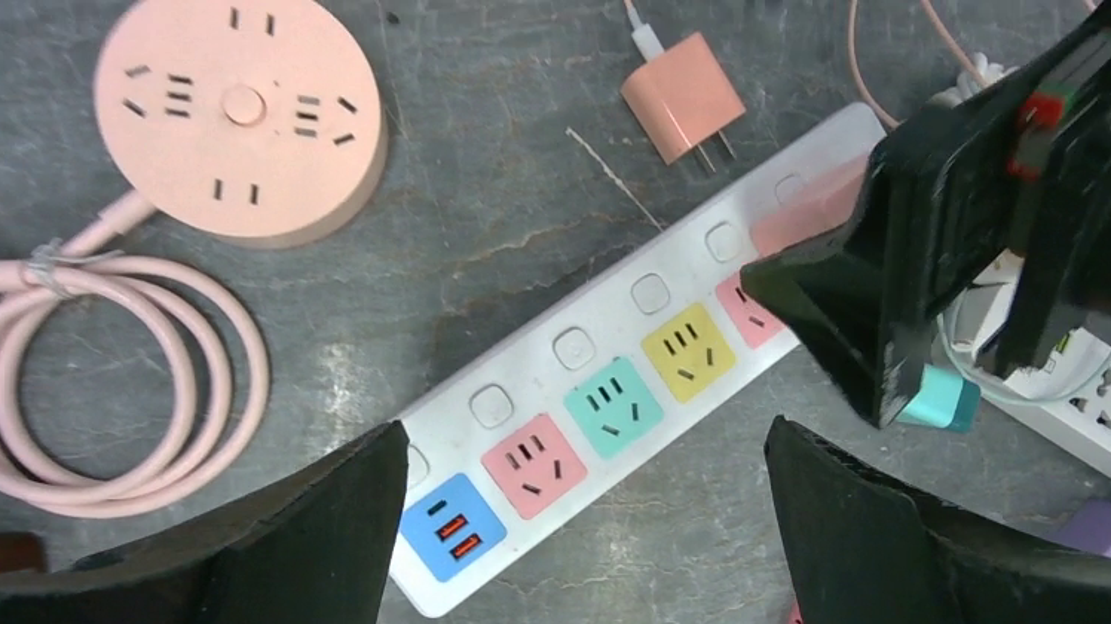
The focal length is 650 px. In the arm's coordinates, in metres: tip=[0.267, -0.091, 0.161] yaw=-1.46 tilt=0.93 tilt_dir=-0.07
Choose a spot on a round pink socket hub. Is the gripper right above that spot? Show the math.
Round pink socket hub: pixel (239, 112)
Going straight down, the gripper lands at: (523, 410)
Gap right in the image ≈ -0.109 m
Gap up in the image ≈ 0.115 m
Image right, in the arm's axes = (cos(yaw), sin(yaw)) = (cos(-1.46), sin(-1.46)) = (0.111, -0.994)
Image up, in the arm's axes = (-sin(yaw), cos(yaw)) = (0.994, 0.111)
Move = gap right · image right + gap up · image up = -0.109 · (0.111, -0.994) + 0.115 · (0.994, 0.111) = (0.102, 0.121) m
New position = tip + move = (0.267, -0.091) + (0.102, 0.121) = (0.369, 0.030) m
Distance to move = √(0.102² + 0.121²) = 0.158 m
Lined up (within 0.02 m)? 0.158 ≥ 0.02, so no
